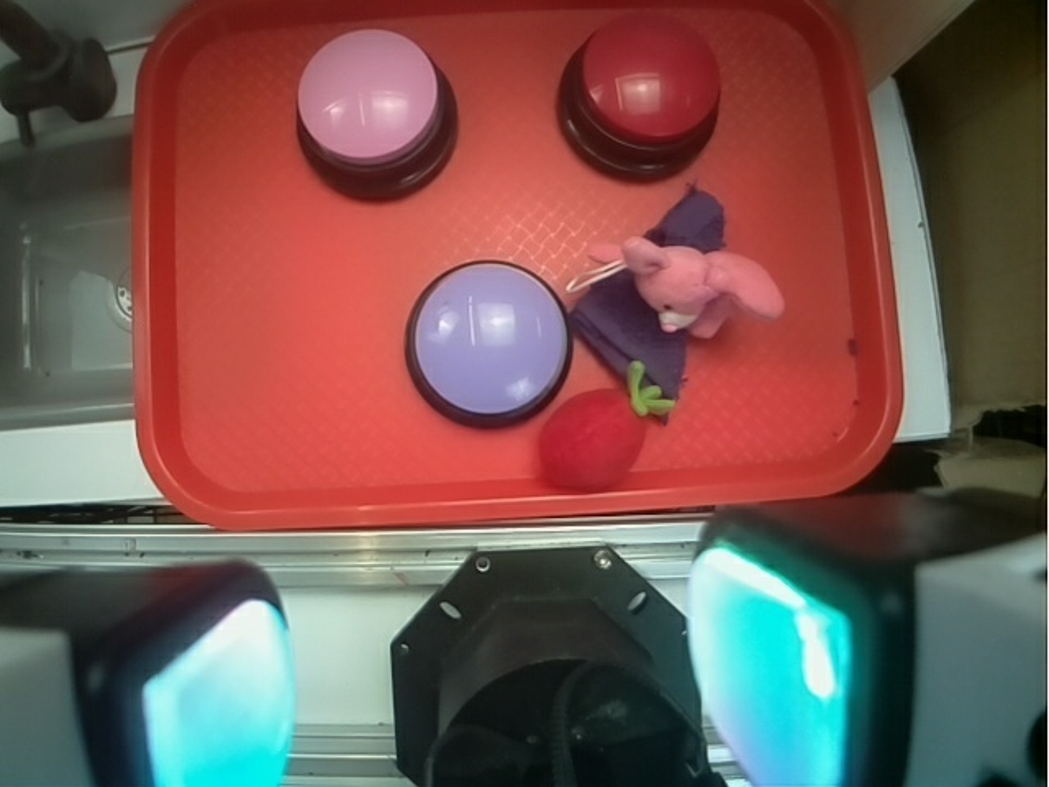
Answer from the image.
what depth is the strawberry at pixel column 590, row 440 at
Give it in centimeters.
24.8 centimeters or so.

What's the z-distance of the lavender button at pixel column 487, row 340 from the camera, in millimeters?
Approximately 256 millimeters.

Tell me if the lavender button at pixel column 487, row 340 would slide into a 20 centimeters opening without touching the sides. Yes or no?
Yes

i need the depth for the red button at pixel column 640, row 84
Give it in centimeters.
The camera is 26.8 centimeters from the red button at pixel column 640, row 84.

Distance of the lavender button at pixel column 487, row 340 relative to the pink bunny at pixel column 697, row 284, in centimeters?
They're about 10.0 centimeters apart.

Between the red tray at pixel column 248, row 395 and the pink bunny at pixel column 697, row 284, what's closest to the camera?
the pink bunny

